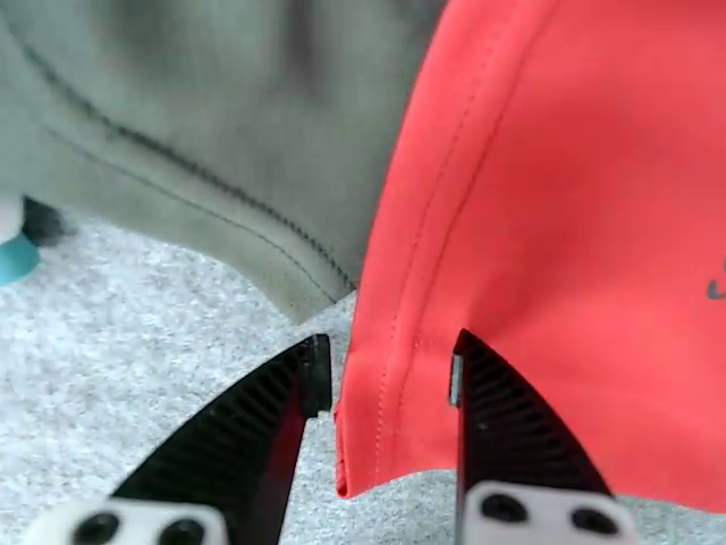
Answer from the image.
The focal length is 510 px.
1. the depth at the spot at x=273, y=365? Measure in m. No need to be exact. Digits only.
0.11
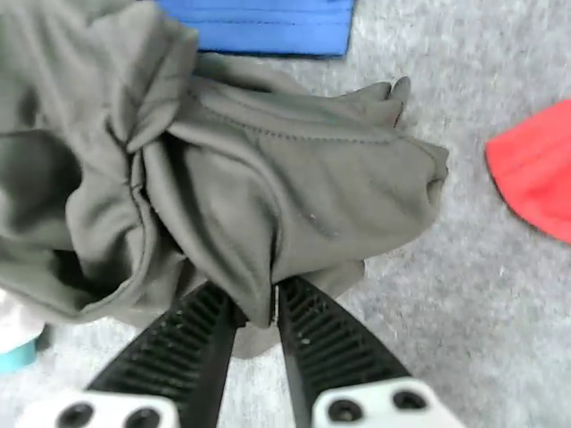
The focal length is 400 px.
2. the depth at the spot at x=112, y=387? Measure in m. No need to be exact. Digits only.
0.08
